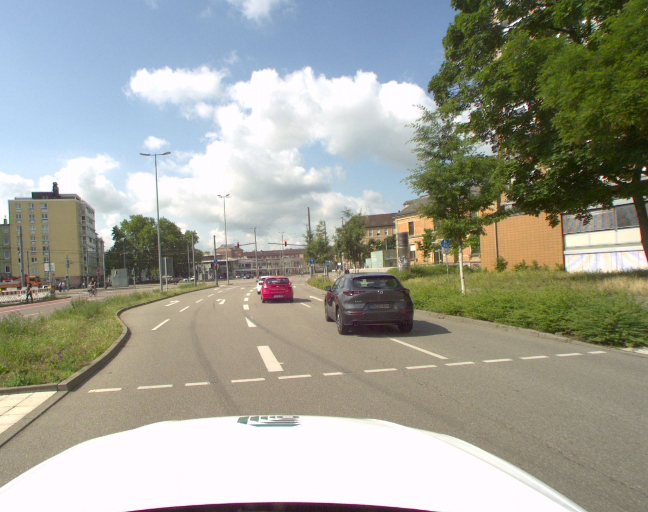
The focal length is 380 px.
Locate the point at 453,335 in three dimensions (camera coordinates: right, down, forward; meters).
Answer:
(2.84, 1.81, 9.20)

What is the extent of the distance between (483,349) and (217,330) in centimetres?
662

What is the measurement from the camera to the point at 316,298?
908 inches

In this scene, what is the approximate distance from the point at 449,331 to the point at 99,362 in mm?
7904

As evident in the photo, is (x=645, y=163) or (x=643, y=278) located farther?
(x=643, y=278)

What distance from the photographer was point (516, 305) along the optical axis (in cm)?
1029

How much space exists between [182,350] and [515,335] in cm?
731

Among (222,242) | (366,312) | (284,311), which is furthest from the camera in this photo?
(222,242)

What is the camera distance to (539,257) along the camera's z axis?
31.3 m

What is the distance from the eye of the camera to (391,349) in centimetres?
765

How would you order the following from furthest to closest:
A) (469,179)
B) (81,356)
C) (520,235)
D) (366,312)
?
(520,235)
(469,179)
(366,312)
(81,356)

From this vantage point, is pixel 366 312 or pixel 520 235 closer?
pixel 366 312

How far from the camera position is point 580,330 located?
8.16 m

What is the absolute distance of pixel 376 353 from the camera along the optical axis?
7.24m

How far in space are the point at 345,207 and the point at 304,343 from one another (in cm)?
1665

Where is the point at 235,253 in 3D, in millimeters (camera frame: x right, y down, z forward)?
(-13075, -353, 53487)

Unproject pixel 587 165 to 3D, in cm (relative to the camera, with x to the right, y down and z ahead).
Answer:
(872, -299, 1468)

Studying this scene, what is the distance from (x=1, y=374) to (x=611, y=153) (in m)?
15.6

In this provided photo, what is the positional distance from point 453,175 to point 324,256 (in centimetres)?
2279

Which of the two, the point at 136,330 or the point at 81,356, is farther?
the point at 136,330

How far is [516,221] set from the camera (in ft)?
107

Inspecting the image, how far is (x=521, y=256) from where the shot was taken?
32394mm

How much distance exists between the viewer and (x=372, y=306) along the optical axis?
355 inches
